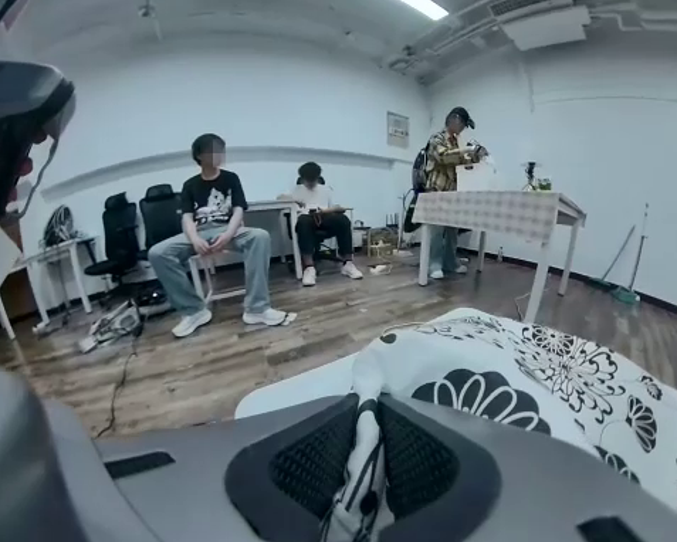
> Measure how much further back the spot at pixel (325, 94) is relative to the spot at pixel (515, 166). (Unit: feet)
1.4
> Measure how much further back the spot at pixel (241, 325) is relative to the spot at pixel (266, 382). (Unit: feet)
1.6
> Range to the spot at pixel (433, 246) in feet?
6.2
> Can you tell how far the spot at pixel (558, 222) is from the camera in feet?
3.8
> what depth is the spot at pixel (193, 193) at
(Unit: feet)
4.4
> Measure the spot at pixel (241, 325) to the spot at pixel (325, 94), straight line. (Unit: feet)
9.9
